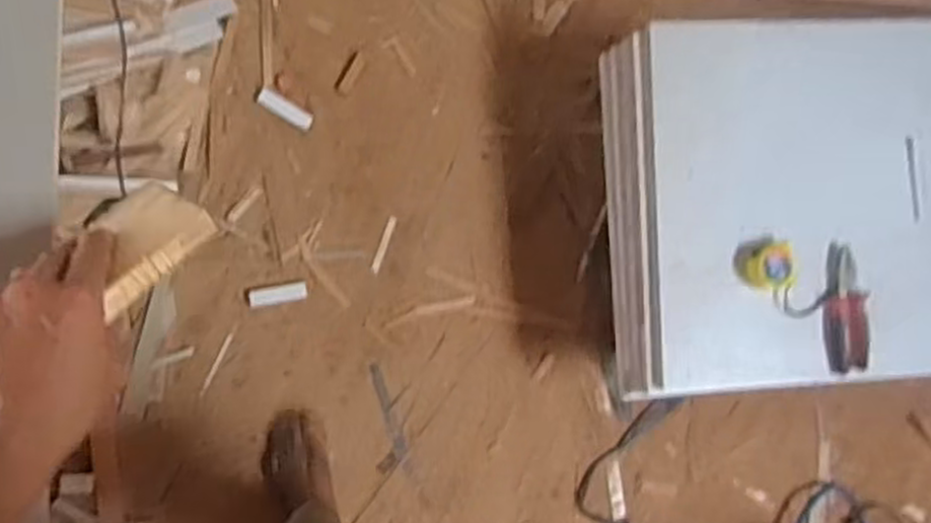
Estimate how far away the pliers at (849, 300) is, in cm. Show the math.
Edge pixels: (841, 243), (848, 375)
Actual span across the view ≈ 20.4 cm
Span in pixels = √((848 − 841)² + (375 − 243)²) = 132 px
Focal length ≈ 750 px
Depth = focal length × actual span ÷ span in pixels = 750 × 20.4 ÷ 132 = 115.9 cm
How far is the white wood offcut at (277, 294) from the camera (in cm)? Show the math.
Edge pixels: (246, 299), (308, 289)
Actual span across the view ≈ 11.2 cm
Span in pixels = √((308 − 246)² + (299 − 289)²) = 63 px
Depth = focal length × actual span ÷ span in pixels = 750 × 11.2 ÷ 63 = 133.3 cm
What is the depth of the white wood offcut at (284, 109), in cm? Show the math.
Edge pixels: (258, 91), (311, 128)
Actual span across the view ≈ 11.4 cm
Span in pixels = √((311 − 258)² + (128 − 91)²) = 65 px
Depth = focal length × actual span ÷ span in pixels = 750 × 11.4 ÷ 65 = 131.5 cm
